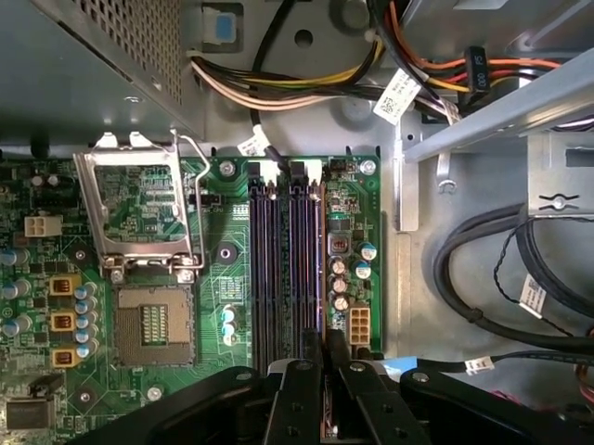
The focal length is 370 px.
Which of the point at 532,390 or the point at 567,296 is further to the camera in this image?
the point at 532,390

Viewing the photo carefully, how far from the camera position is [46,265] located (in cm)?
18.7

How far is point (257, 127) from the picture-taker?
7.34 inches

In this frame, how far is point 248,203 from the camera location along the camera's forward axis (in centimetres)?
18.9

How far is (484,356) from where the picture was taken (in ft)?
0.679

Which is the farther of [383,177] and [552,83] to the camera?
[383,177]

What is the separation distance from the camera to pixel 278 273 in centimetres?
18.5

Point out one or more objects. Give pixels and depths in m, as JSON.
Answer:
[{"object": "empty processor socket", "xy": [153, 324], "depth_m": 0.190}, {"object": "metal bracket", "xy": [484, 130], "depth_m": 0.117}]

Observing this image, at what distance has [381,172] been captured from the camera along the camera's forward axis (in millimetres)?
199

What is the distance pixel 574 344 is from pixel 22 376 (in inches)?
11.08

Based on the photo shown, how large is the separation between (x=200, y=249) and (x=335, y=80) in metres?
0.111

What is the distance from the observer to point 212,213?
18.9 cm

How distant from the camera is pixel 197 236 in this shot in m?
0.185

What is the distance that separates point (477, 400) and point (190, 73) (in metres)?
0.170

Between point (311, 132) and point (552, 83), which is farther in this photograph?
point (311, 132)

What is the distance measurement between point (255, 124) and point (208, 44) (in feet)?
0.170

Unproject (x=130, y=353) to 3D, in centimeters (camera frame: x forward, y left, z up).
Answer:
(18.8, 8.7, -6.6)

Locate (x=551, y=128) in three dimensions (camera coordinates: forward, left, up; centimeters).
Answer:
(15.0, -10.5, 4.1)
